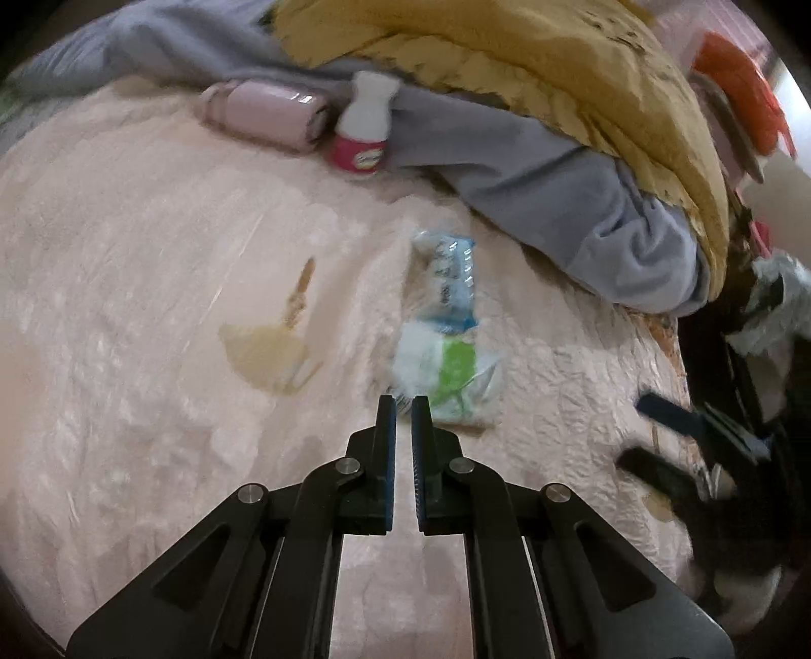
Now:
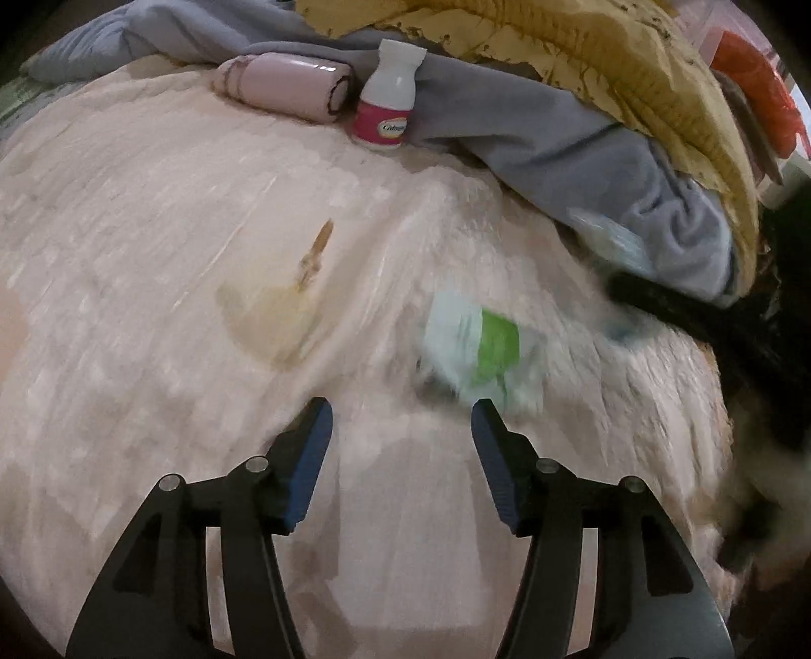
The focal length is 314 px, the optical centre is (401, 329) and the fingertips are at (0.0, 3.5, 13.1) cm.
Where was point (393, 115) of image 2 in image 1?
[368, 147]
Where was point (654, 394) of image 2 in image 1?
[612, 401]
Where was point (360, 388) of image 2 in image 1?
[345, 411]
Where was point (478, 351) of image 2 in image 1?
[439, 374]
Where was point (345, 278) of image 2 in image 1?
[327, 313]
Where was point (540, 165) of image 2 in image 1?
[508, 189]
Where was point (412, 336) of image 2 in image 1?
[384, 366]
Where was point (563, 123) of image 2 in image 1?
[529, 150]
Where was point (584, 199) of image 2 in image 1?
[549, 223]
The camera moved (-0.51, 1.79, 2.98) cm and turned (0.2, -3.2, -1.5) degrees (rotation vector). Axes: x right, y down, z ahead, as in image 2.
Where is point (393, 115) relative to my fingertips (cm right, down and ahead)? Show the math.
Same point in image 1: (368, 147)
Lens distortion: too large to triangulate
Depth ≈ 22.9 cm
Right of the camera ≈ -0.7 cm
Down from the camera ≈ -18.9 cm
From the fingertips = (right, down, depth) - fingertips = (-0.7, -18.9, 22.9) - (0.0, 3.5, 13.1) = (-0.7, -22.4, 9.8) cm
Is that point where the fingertips would close? no
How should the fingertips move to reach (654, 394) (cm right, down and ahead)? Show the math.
Same point in image 1: (612, 401)
Lens distortion: too large to triangulate
Depth ≈ 19.2 cm
Right of the camera ≈ 20.9 cm
Down from the camera ≈ 5.4 cm
From the fingertips = (right, down, depth) - fingertips = (20.9, 5.4, 19.2) - (0.0, 3.5, 13.1) = (20.9, 1.9, 6.1) cm
Is that point where the fingertips would close? no
